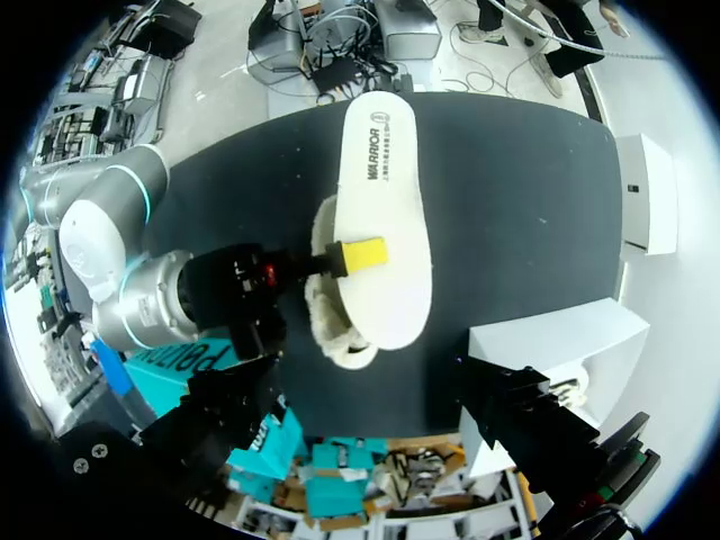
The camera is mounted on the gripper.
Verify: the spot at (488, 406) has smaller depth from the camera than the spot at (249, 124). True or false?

true

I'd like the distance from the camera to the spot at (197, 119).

Close to 91.2 cm.

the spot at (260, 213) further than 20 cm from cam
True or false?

true

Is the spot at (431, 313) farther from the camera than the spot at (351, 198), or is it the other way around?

The spot at (431, 313), by depth.

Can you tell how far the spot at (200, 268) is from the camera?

The camera is 15.6 cm from the spot at (200, 268).

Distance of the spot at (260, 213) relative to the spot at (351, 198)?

21.8 cm

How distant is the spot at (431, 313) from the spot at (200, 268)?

Approximately 32.1 cm.

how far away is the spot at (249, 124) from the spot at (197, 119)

Somewhere around 44.1 cm.

